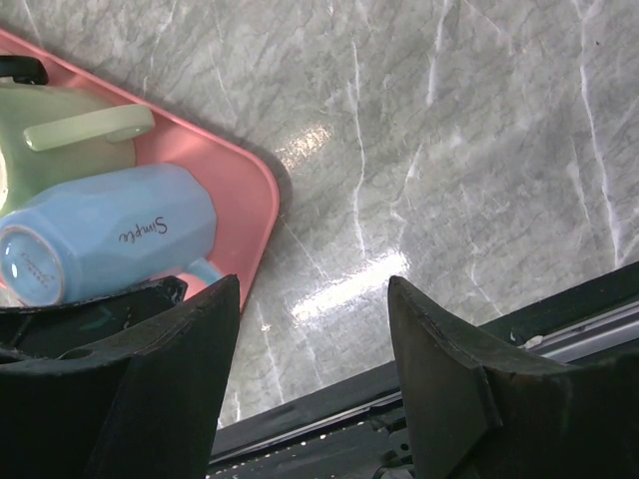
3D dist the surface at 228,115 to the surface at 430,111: 5 inches
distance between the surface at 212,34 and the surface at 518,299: 10 inches
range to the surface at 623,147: 8 inches
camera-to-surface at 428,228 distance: 10 inches
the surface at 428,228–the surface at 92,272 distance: 8 inches
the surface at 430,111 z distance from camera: 9 inches
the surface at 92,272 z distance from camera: 8 inches
